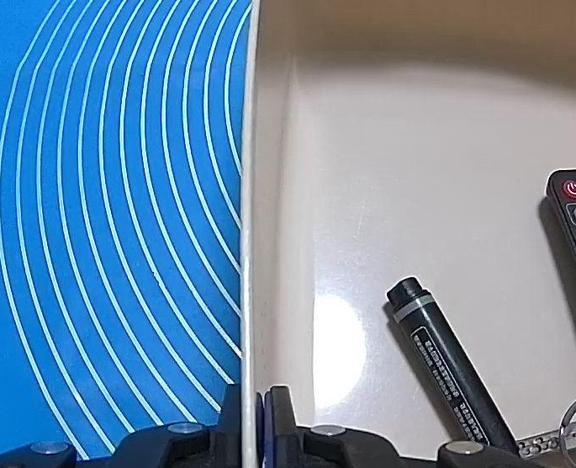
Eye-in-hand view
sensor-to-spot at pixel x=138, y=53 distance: 30 cm
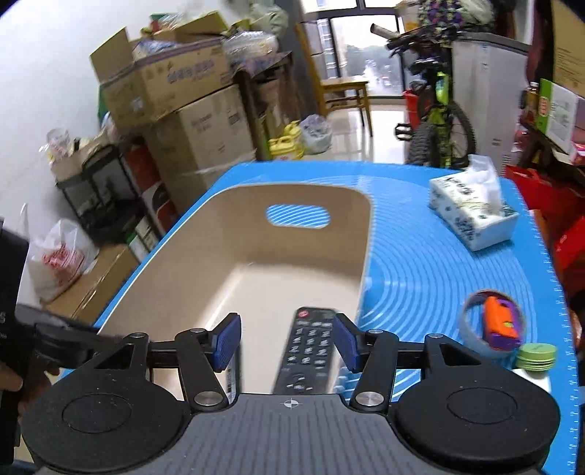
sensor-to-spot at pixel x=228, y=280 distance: 37 cm
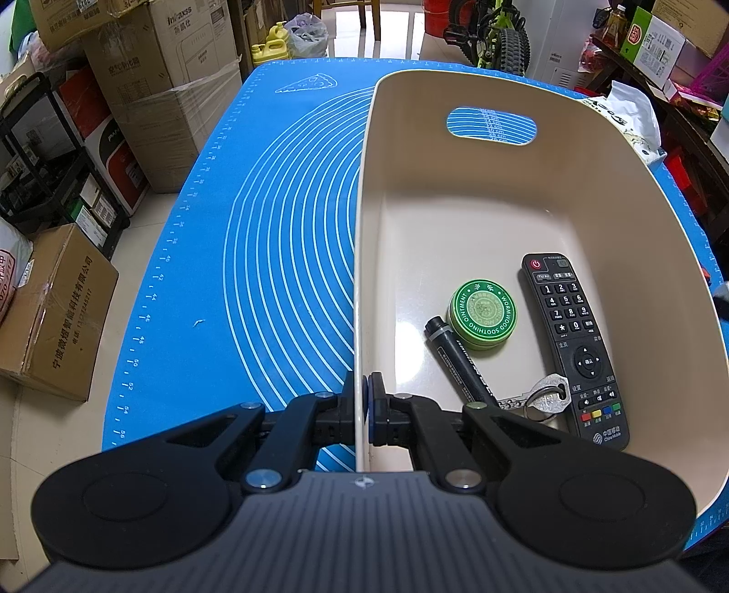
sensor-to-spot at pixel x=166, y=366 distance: 22 cm
